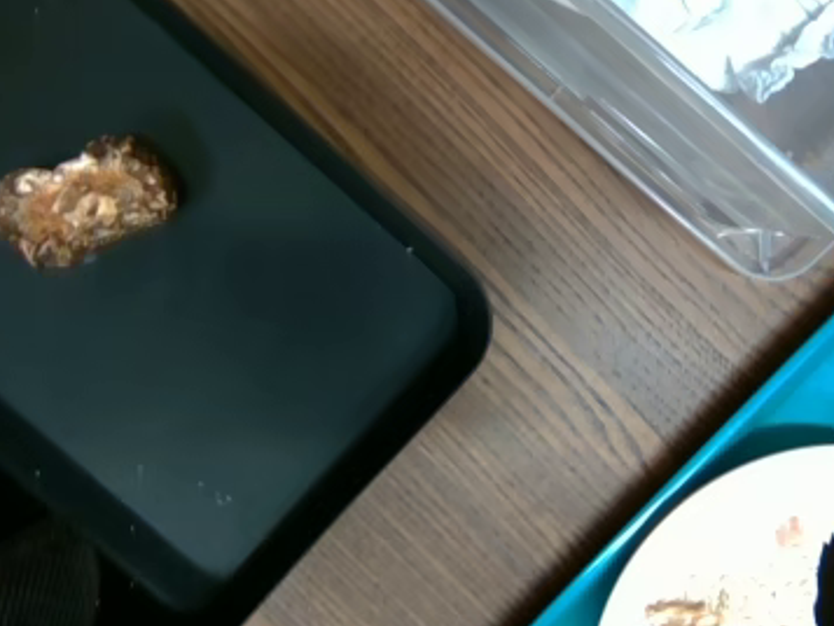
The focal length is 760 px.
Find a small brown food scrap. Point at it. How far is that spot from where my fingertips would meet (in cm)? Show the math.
Where the fingertips would meet: at (451, 558), depth ≈ 9.5 cm
Small brown food scrap: at (75, 206), depth ≈ 26.6 cm
Forward = object depth − fingertip depth = 26.6 − 9.5 = 17.1 cm
Right of the fingertips ≈ -13.4 cm
Down from the fingertips ≈ -6.3 cm
Distance = √(forward² + right² + down²) = √(17.1² + (-13.4)² + (-6.3)²) = 22.6 cm
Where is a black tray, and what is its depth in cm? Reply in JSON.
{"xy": [169, 393], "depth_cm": 29.4}
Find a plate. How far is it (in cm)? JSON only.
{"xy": [725, 559], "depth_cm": 29.7}
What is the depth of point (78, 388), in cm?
29.2
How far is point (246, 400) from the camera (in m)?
0.295
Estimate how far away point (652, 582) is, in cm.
29.5
